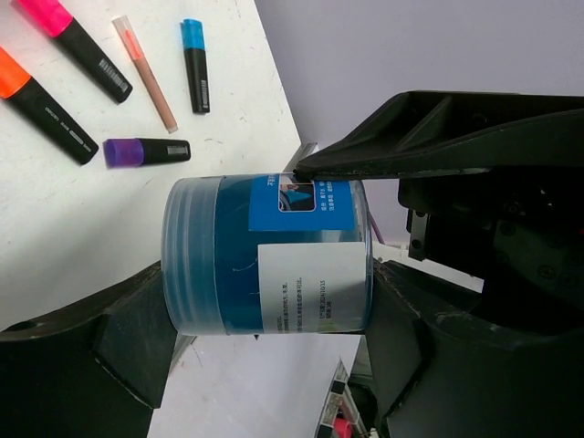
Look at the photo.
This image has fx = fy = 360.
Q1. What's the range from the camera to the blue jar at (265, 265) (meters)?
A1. 0.117

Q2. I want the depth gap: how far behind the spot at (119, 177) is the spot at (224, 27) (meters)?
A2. 0.140

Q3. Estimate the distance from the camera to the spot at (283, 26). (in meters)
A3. 0.609

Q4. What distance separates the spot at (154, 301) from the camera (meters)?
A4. 0.113

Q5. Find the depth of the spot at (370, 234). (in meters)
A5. 0.122

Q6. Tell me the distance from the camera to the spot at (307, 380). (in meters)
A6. 0.737

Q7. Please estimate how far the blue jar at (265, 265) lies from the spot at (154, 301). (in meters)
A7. 0.037

